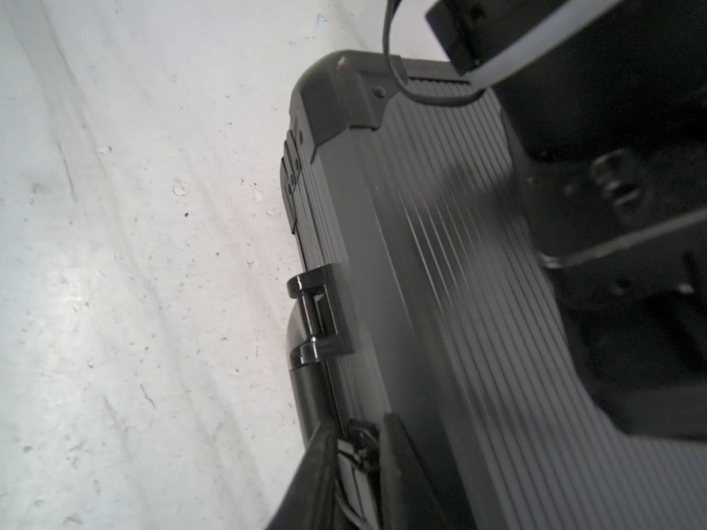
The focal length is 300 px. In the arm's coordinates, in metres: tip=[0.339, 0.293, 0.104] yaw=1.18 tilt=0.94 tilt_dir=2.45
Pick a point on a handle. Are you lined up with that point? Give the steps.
Handle: at (307, 394)
Spot straight below the gripper: (375, 436)
Error right in the image ≈ -0.012 m
Error up in the image ≈ 0.013 m
Image right, in the arm's axes = (cos(yaw), sin(yaw)) = (cos(1.18), sin(1.18)) = (0.381, 0.925)
Image up, in the arm's axes = (-sin(yaw), cos(yaw)) = (-0.925, 0.381)
Move = error right * image right + error up * image up = -0.012 * (0.381, 0.925) + 0.013 * (-0.925, 0.381) = (-0.017, -0.006) m
Goal = tip + move = (0.339, 0.293) + (-0.017, -0.006) = (0.322, 0.287) m
Length of the move = sqrt((-0.017)^2 + (-0.006)^2) = 0.018 m
Lined up (within 0.02 m)? 0.018 < 0.02, so yes
